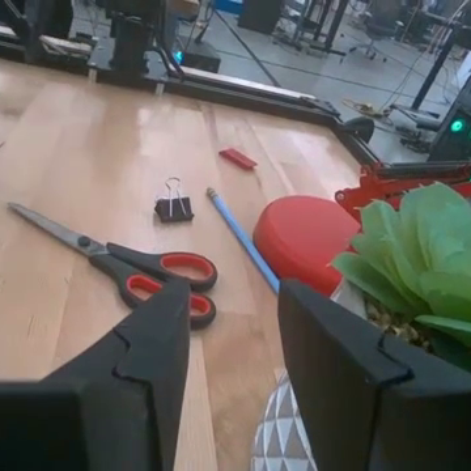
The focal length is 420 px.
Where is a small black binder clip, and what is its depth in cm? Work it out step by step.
Position in the image: (173, 208)
Edge pixels: (156, 202), (189, 198)
Span in the image = sqrt((189 - 156)^2 + (202 - 198)^2) = 33 px
Actual span ≈ 3.3 cm
Distance from the camera = focal length * actual span / span in the image = 420 * 3.3 / 33 = 42.0 cm
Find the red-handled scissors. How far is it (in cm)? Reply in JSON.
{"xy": [135, 268], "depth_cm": 31.2}
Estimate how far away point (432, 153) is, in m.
3.66
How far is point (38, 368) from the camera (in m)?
0.24
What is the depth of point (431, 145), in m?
3.76
